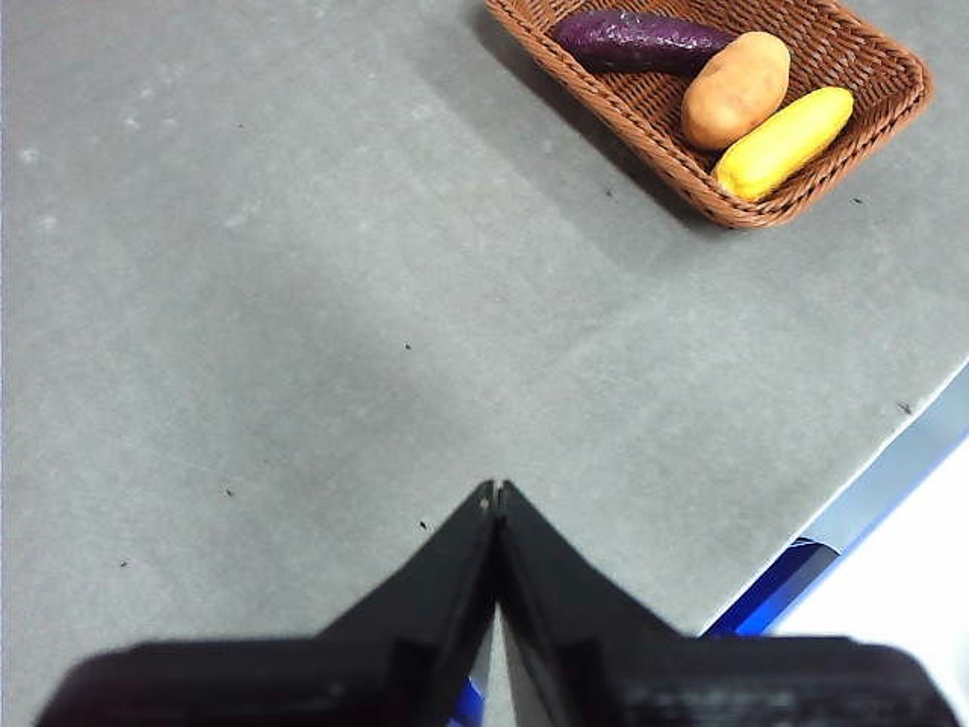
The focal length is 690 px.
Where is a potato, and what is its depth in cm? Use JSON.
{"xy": [738, 90], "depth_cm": 48.3}
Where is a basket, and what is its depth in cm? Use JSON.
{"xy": [836, 49], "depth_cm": 51.3}
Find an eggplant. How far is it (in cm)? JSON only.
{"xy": [613, 41], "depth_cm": 52.0}
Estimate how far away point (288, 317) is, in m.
0.489
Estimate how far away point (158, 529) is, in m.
0.433
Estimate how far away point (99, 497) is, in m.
0.441
